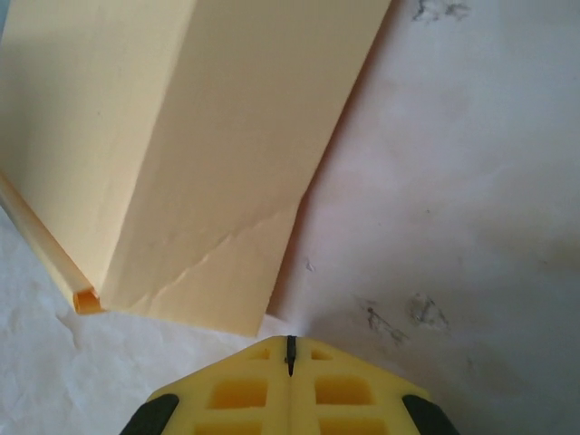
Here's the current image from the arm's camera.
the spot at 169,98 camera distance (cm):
7
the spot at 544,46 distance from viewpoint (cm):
7
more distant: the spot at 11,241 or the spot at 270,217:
spot at 11,241
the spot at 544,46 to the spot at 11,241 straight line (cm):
26
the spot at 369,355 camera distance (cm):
9
